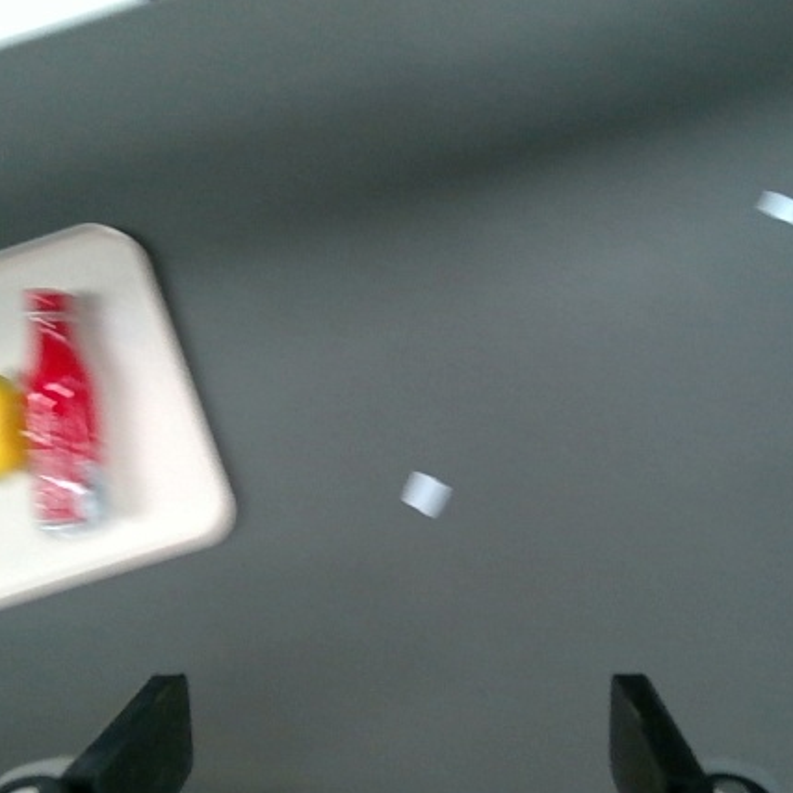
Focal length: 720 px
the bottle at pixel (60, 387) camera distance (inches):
21.6
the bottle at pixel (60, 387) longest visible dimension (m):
0.191
